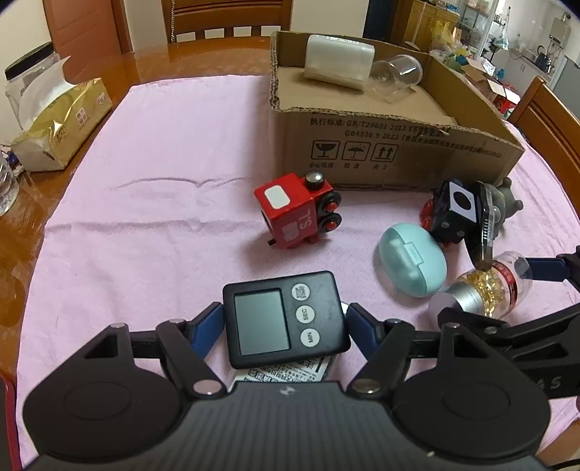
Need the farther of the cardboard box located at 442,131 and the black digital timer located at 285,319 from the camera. cardboard box
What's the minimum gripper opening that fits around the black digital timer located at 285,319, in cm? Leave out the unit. 6.5
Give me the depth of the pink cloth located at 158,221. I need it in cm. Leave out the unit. 19.6
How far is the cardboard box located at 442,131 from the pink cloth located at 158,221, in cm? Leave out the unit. 23.0
